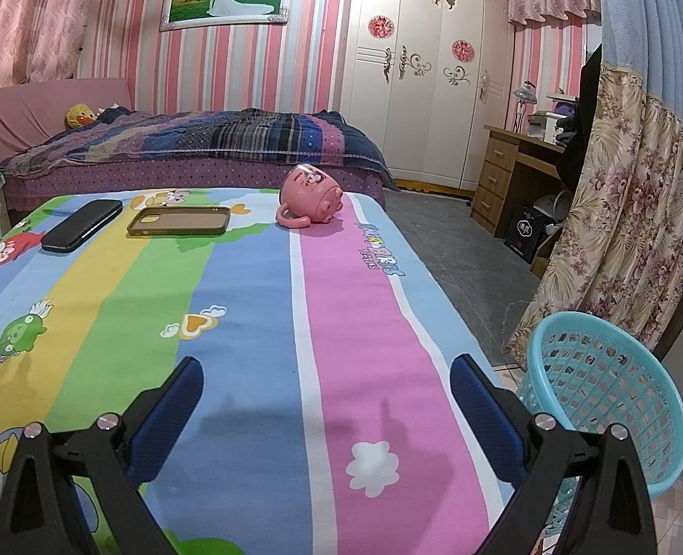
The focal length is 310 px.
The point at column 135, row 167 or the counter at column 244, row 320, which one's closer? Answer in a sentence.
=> Between the counter at column 244, row 320 and the point at column 135, row 167, the one that comes first in depth is the counter at column 244, row 320.
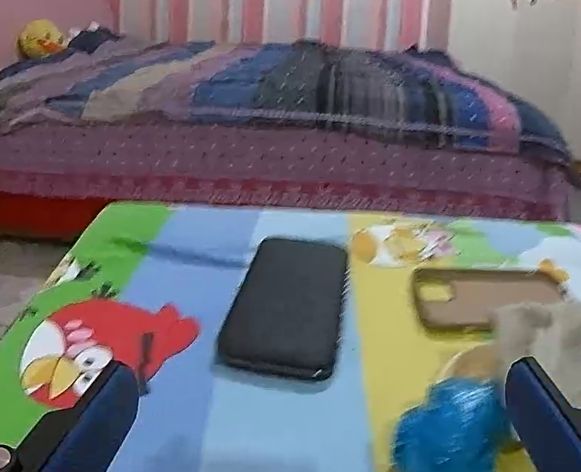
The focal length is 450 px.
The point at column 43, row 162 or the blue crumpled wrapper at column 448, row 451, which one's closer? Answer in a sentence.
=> Between the blue crumpled wrapper at column 448, row 451 and the point at column 43, row 162, the one that comes first in depth is the blue crumpled wrapper at column 448, row 451.
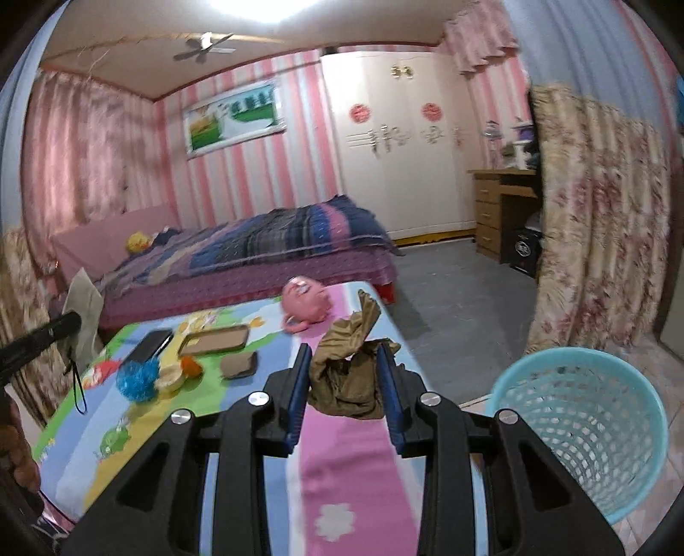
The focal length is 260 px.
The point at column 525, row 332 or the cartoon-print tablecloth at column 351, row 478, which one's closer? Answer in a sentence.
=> Between the cartoon-print tablecloth at column 351, row 478 and the point at column 525, row 332, the one that comes first in depth is the cartoon-print tablecloth at column 351, row 478.
